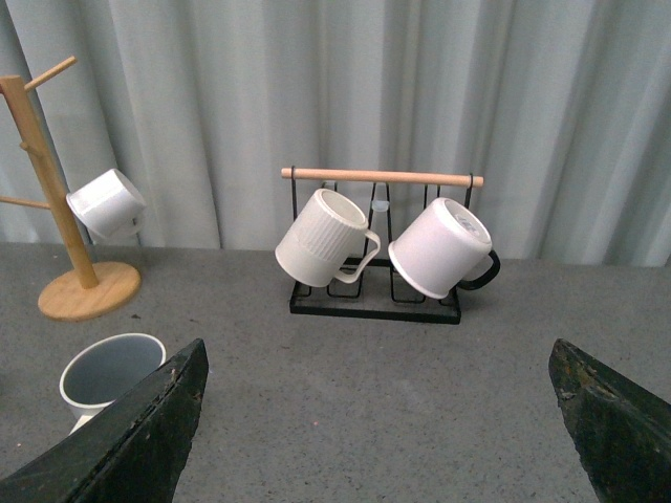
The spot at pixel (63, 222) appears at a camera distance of 21 in.
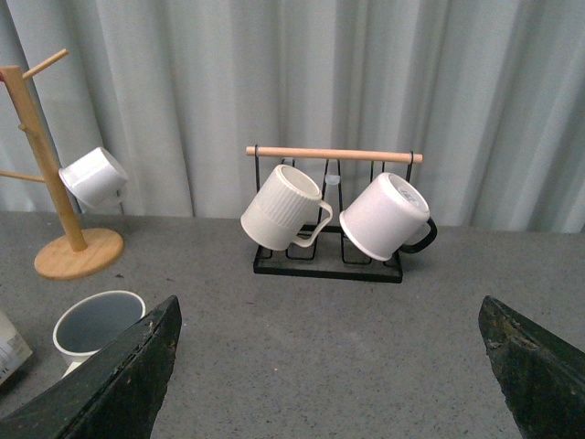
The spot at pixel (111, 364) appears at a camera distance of 3 in.
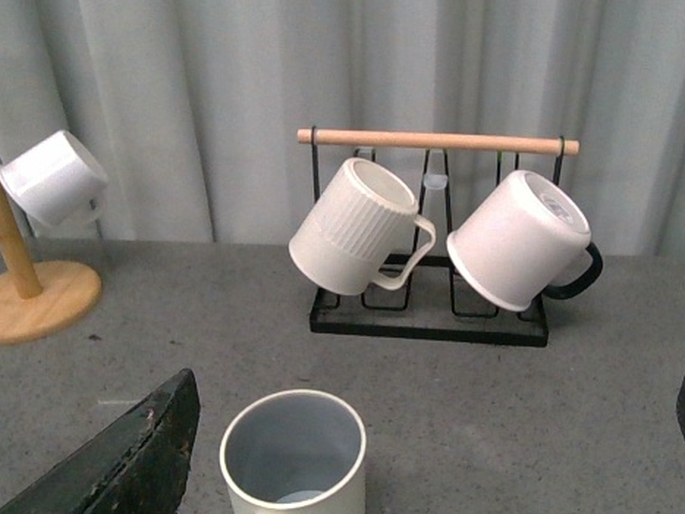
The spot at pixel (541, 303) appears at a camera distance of 23 in.
